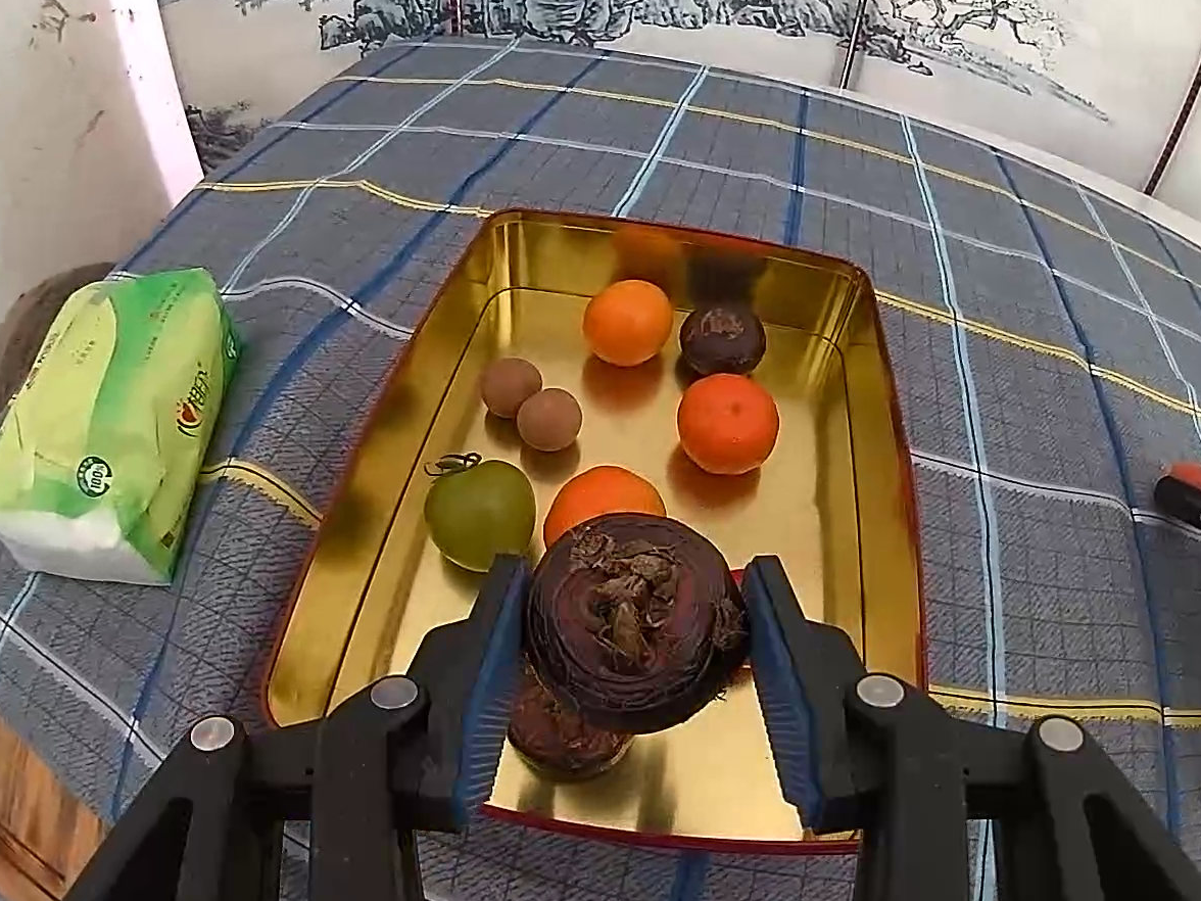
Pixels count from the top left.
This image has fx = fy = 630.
(1) How far away from the viewer does the small tan round fruit at pixel [548, 421] sit? [millimeters]
Solution: 237
(2) How far away from the viewer does the green plastic tissue pack at pixel [106, 430] sit? [millimeters]
Solution: 174
(3) What's the actual width across the small tan round fruit at pixel [548, 421]? [millimeters]
Solution: 25
